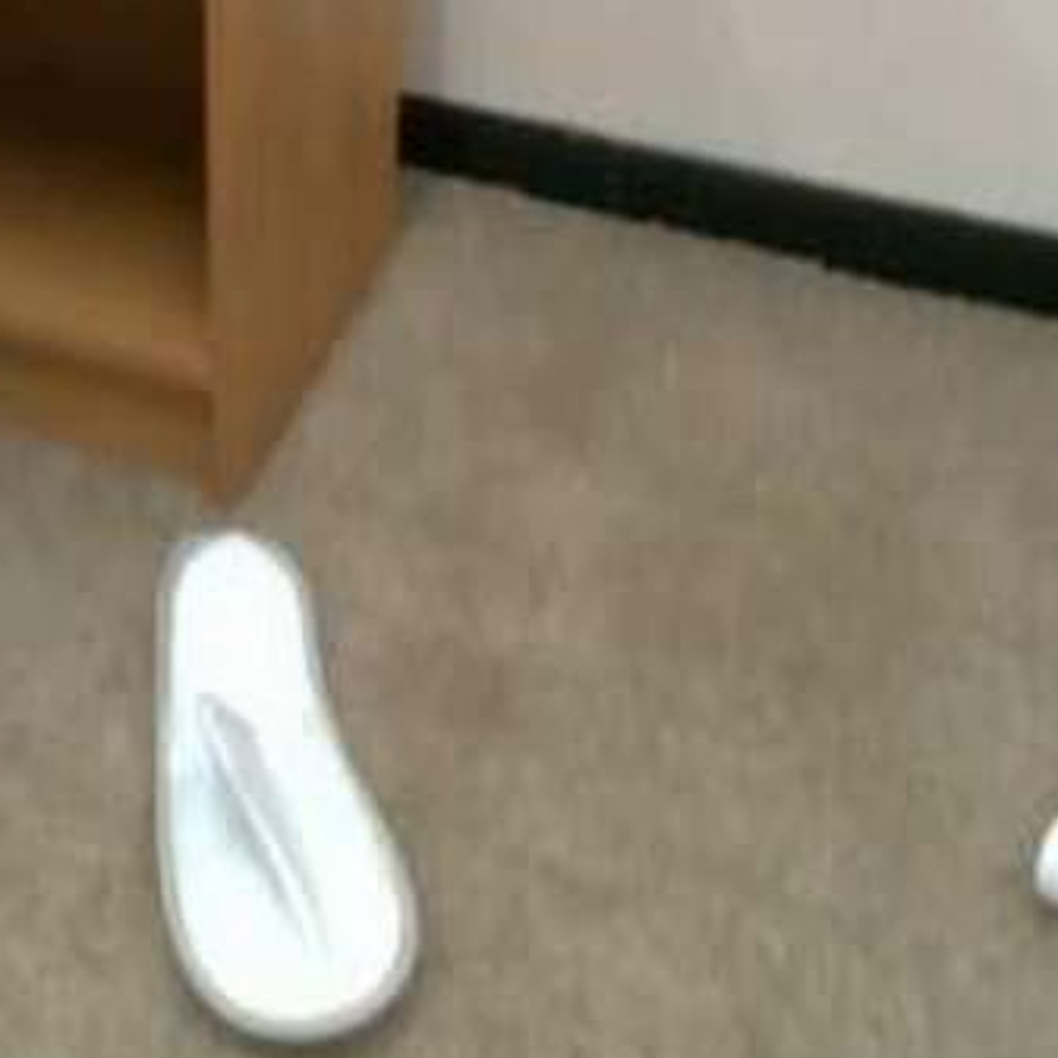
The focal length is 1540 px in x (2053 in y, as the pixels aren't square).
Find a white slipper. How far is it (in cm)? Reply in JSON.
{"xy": [275, 854], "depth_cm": 67.8}
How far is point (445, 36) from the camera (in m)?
1.17
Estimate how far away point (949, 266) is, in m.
1.08
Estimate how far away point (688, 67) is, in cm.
111.0
